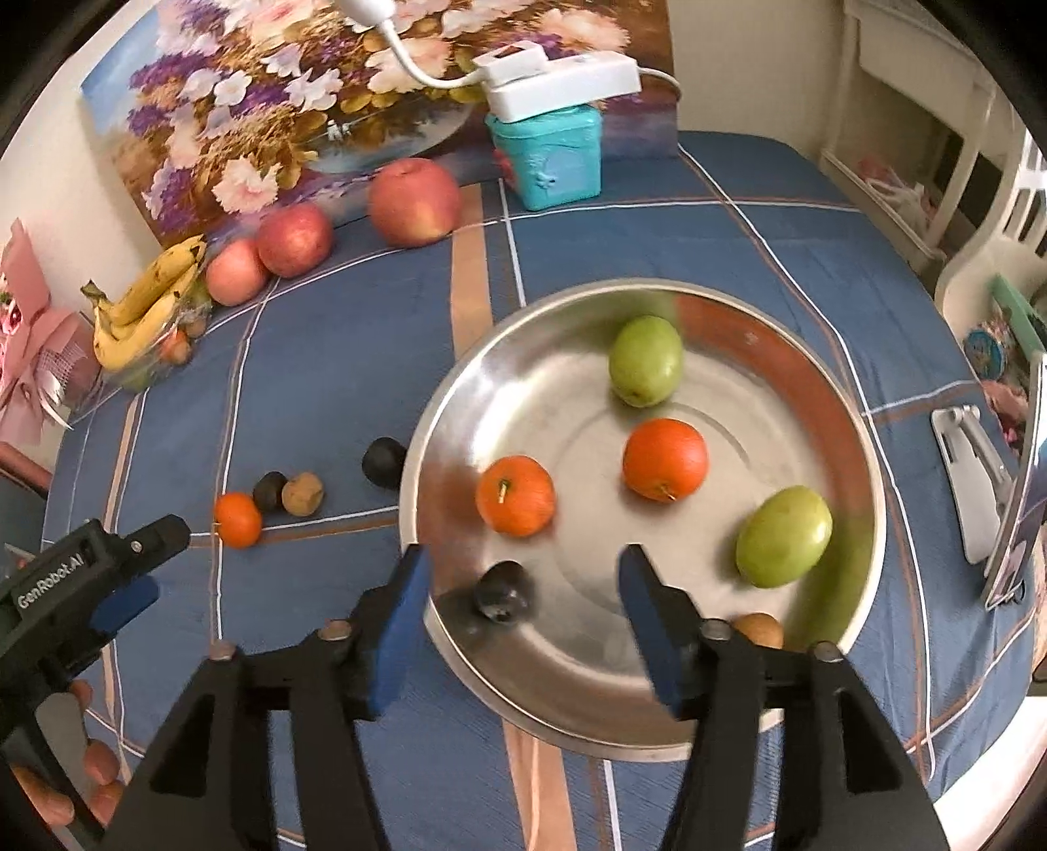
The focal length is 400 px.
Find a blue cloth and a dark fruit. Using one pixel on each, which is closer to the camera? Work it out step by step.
Blue cloth: pixel (336, 359), depth ≈ 25.7 cm
Dark fruit: pixel (383, 459), depth ≈ 20.3 cm
Comparison: 20.3 < 25.7
Closer to the camera: dark fruit
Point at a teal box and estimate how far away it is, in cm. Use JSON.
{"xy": [550, 152], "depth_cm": 24.4}
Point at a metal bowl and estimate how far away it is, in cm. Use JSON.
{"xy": [565, 675], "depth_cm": 15.9}
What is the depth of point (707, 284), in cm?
23.2
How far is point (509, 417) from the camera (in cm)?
21.6
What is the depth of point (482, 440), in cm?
20.9
